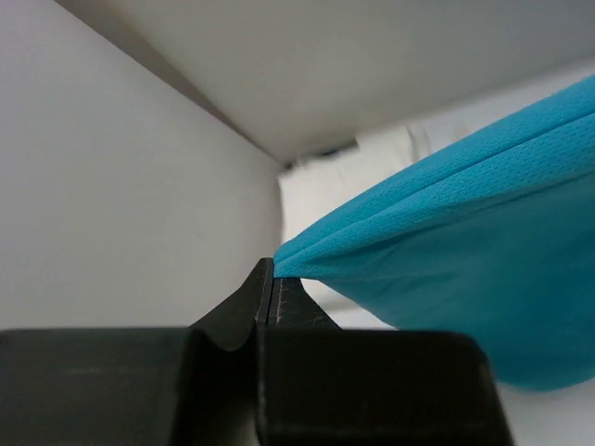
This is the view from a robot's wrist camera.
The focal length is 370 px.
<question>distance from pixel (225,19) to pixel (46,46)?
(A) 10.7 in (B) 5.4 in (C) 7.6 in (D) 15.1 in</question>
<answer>(C)</answer>
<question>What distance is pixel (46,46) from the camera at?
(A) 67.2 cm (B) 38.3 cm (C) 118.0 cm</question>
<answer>(B)</answer>
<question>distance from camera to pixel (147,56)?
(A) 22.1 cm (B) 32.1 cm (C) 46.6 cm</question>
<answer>(C)</answer>
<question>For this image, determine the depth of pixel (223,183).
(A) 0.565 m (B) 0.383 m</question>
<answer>(A)</answer>
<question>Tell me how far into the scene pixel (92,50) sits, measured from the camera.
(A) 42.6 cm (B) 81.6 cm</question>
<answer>(A)</answer>
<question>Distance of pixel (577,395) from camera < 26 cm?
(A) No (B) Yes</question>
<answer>(A)</answer>
